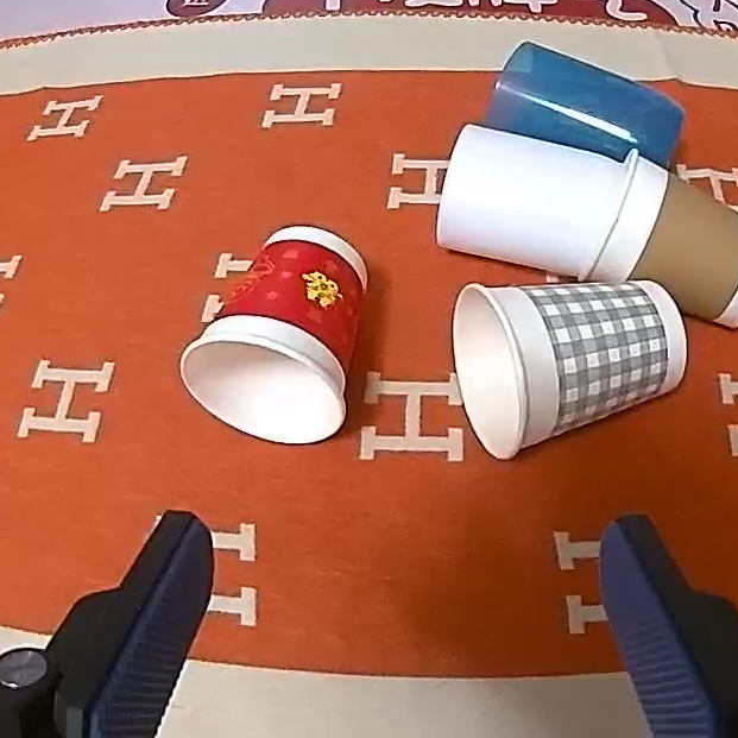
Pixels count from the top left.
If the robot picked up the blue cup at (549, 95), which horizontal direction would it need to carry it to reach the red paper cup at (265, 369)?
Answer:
left
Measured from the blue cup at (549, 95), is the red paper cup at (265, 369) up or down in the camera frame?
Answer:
down
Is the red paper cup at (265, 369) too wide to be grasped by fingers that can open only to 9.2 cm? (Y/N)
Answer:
N
